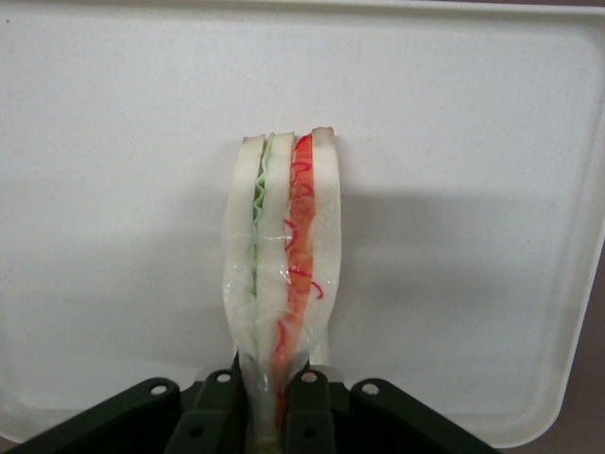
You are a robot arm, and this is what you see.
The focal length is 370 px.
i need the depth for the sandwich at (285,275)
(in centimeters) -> 13.6 centimeters
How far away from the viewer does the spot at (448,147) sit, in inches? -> 8.0 inches
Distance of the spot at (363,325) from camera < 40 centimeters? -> yes
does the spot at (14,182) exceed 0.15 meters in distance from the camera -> yes
